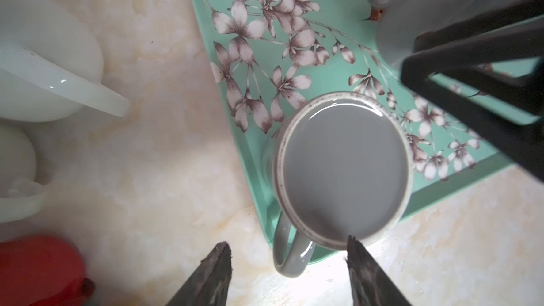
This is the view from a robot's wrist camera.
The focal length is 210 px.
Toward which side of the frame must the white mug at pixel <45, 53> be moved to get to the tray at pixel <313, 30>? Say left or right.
Right.

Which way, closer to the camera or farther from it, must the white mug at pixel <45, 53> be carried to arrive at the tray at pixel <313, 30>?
Farther.

